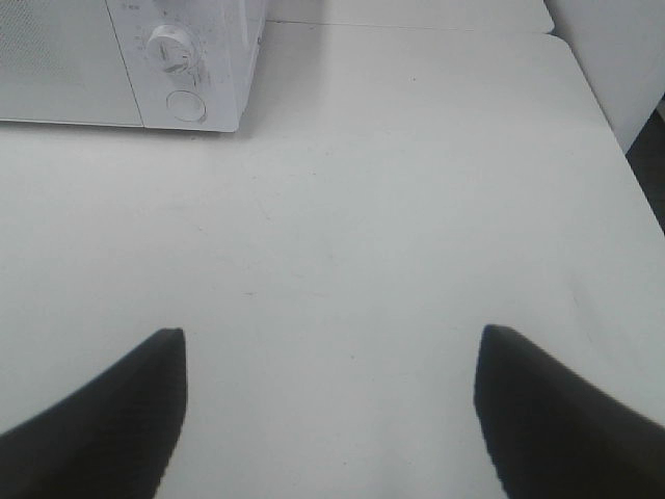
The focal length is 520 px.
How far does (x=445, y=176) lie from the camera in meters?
0.51

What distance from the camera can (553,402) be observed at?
87 millimetres

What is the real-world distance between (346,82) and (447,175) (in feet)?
0.59

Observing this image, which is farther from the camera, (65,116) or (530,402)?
(65,116)

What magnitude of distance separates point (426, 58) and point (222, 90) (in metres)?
0.29

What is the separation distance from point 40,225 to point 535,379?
1.512ft

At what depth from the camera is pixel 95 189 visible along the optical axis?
481mm

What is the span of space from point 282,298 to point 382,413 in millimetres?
117

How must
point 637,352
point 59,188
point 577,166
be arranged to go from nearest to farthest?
point 637,352 → point 59,188 → point 577,166

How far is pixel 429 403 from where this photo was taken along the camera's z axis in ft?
1.19

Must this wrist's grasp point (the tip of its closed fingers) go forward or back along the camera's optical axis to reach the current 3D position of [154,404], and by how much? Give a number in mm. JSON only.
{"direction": "back", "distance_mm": 22}

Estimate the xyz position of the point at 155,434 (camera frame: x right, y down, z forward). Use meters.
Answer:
(-0.033, 0.039, 0.099)

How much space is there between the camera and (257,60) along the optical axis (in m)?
0.63

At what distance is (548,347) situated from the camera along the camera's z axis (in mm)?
394

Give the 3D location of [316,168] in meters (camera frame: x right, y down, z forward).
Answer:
(-0.015, -0.061, 0.511)

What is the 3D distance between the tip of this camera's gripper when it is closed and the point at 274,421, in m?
0.25

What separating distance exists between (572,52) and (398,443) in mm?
557

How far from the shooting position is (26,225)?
45.1 cm

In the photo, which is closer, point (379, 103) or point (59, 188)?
point (59, 188)

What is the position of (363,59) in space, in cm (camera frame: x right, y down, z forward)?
(3.9, -20.9, 63.9)

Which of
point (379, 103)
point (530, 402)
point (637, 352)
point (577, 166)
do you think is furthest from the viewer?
point (379, 103)

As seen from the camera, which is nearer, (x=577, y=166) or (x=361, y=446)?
(x=361, y=446)

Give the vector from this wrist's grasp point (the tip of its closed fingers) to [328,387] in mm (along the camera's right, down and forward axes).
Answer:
(-2, 79, 246)

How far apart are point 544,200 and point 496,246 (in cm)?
8.3

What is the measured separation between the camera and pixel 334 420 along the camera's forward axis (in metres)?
0.35

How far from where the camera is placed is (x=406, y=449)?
342 mm

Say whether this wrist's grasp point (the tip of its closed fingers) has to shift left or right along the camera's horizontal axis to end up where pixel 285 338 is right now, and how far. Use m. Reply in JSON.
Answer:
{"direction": "left", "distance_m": 0.035}
